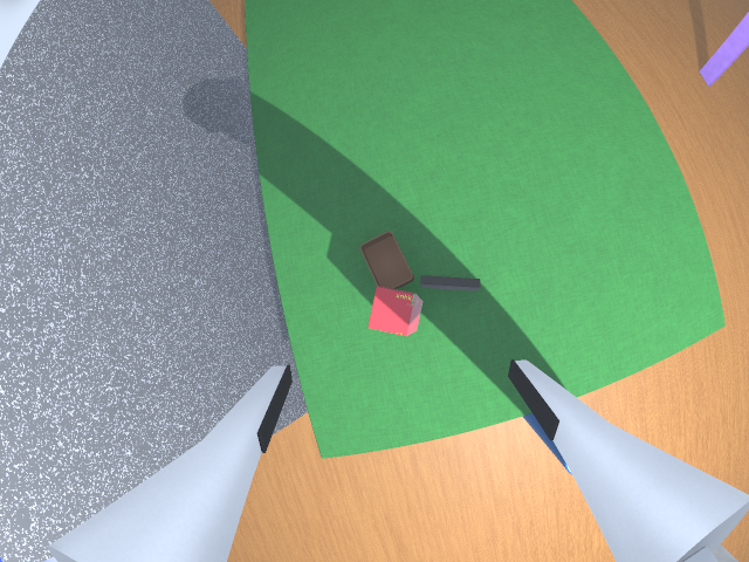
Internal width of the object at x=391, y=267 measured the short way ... 60 millimeters
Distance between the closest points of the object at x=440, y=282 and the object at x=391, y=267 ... 17 millimeters
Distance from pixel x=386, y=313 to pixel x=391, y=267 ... 216 millimeters
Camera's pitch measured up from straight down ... 13°
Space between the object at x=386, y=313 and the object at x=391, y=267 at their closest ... 11 millimeters
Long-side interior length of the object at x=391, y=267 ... 92 millimeters
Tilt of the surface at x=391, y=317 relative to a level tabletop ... 0°
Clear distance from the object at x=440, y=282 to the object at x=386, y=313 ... 23 millimeters
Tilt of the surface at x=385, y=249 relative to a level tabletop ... 0°
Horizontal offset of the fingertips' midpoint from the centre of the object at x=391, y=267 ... 143 millimeters
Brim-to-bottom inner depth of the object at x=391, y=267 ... 28 millimeters
